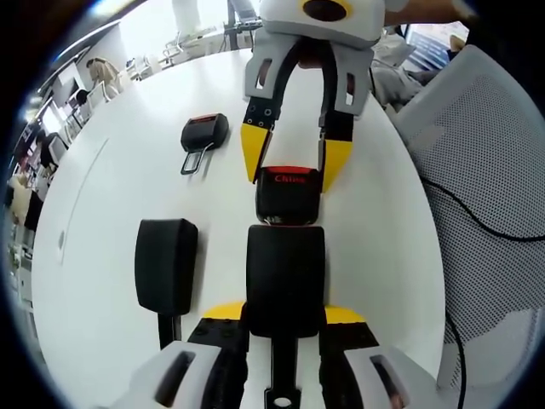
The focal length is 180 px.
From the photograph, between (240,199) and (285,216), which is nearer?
(285,216)

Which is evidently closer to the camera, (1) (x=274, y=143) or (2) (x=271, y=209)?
(2) (x=271, y=209)

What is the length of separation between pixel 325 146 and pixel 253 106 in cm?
6.4

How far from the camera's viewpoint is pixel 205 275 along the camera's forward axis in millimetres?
132

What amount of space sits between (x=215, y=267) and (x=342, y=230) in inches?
4.33

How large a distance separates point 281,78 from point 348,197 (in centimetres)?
12.0

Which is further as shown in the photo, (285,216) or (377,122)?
(377,122)

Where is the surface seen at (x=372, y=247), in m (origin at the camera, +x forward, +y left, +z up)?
(0.141, -0.079, -0.025)

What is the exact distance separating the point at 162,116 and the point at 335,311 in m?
0.360

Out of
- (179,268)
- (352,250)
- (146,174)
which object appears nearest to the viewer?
(179,268)

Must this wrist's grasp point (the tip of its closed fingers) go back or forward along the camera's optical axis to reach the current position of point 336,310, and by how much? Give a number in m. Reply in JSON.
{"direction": "back", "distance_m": 0.026}

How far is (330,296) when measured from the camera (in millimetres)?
126

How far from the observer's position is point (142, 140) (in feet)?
0.672

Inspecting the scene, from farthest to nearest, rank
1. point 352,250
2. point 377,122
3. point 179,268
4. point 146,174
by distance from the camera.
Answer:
point 377,122
point 146,174
point 352,250
point 179,268

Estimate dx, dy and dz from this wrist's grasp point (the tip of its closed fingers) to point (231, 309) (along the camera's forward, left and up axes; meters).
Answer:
(-0.025, 0.032, 0.007)

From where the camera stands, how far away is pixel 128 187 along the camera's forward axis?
0.168m

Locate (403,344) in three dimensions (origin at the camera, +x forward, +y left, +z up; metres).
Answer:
(0.104, -0.109, -0.113)

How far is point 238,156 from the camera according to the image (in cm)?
17.9

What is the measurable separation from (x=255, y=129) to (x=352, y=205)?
10.7 centimetres

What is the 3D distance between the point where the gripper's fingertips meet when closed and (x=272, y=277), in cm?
3.0

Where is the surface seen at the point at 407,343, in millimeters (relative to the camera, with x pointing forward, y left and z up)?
(103, -115, -113)

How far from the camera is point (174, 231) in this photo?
0.116 meters

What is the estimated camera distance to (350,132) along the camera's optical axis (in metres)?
0.121

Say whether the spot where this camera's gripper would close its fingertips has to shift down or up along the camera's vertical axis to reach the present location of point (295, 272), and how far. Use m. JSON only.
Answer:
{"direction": "up", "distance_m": 0.028}

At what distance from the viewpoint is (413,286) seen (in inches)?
4.91

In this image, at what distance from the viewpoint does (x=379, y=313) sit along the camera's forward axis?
11.8 cm

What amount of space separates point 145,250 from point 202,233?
53 millimetres
